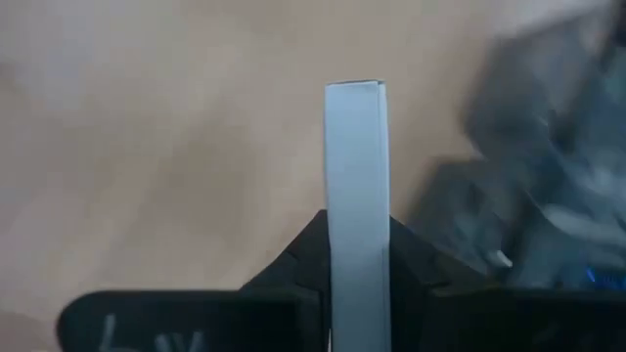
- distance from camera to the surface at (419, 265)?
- around 6.8 cm
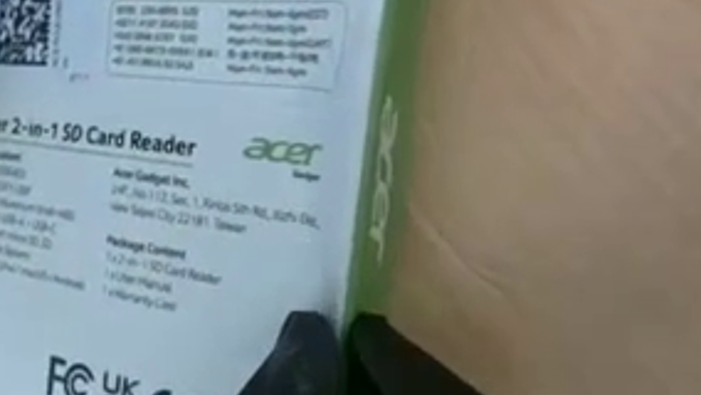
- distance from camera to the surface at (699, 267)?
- around 9.6 cm
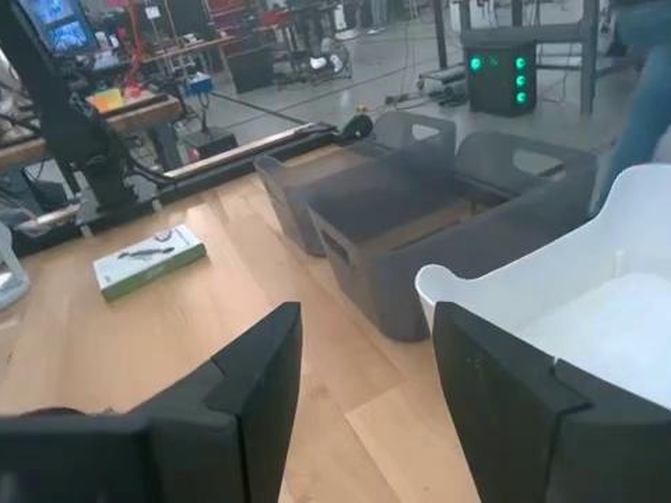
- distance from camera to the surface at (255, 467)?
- around 6.7 cm
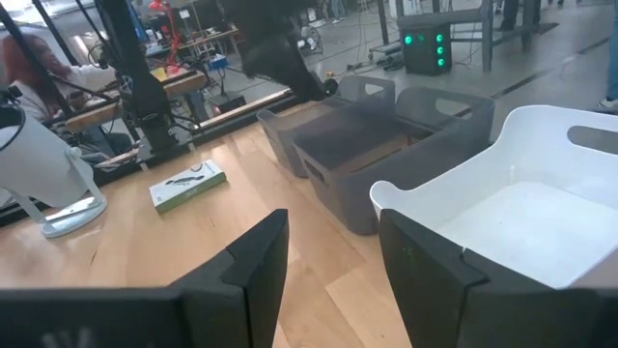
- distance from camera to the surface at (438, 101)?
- around 39.5 cm
